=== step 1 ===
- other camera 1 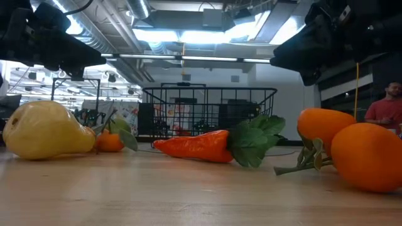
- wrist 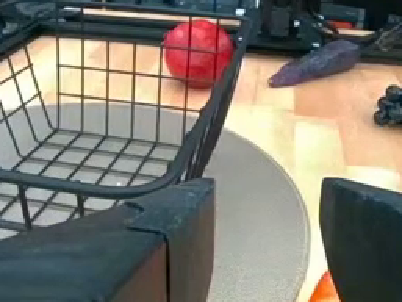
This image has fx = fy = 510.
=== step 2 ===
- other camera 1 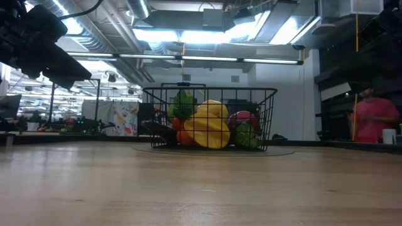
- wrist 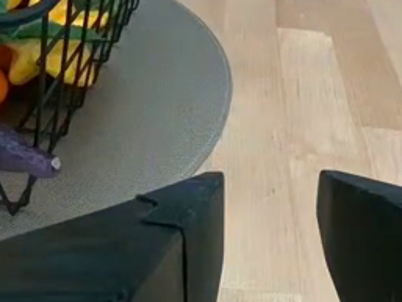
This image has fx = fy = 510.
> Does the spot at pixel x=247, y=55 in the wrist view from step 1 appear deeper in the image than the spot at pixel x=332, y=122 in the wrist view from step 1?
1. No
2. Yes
2. Yes
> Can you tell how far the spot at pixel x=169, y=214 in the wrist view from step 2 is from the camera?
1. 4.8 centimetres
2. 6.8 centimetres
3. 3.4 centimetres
2. 6.8 centimetres
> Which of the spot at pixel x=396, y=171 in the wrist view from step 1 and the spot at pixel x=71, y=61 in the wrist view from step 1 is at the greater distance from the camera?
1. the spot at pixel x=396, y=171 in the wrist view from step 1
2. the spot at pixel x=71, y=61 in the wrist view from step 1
2. the spot at pixel x=71, y=61 in the wrist view from step 1
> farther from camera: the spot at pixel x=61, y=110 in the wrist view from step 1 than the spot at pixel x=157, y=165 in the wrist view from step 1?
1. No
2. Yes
2. Yes
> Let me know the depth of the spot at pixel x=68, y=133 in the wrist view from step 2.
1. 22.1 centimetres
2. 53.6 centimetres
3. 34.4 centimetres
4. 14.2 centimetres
3. 34.4 centimetres
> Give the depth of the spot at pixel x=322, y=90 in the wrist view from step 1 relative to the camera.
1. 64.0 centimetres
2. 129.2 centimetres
1. 64.0 centimetres
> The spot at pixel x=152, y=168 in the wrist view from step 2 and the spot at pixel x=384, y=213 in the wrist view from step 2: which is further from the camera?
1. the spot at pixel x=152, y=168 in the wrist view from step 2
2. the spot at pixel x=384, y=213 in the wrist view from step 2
1. the spot at pixel x=152, y=168 in the wrist view from step 2
